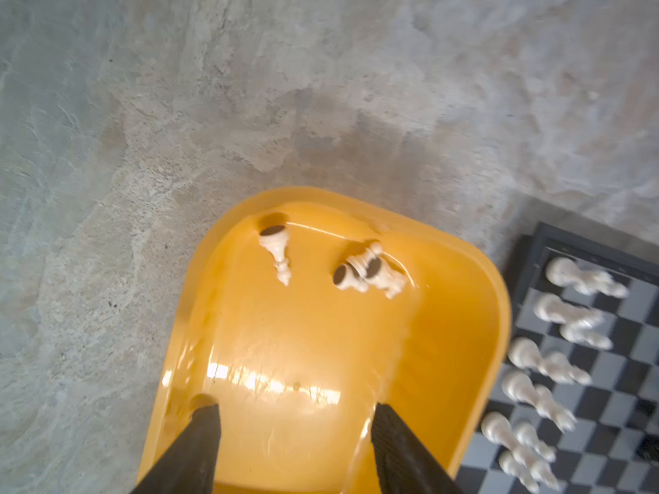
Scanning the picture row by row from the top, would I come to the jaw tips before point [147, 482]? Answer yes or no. Yes
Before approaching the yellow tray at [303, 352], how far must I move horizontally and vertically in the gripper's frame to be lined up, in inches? 0.3 inches to the right / 2.3 inches down
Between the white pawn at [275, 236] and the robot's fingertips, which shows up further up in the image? The white pawn at [275, 236]
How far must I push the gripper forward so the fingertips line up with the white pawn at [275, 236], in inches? About 3.7 inches
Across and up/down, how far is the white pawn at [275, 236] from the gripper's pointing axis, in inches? 0.4 inches to the left / 0.9 inches up
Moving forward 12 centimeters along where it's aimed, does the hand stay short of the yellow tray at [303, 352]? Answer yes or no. No
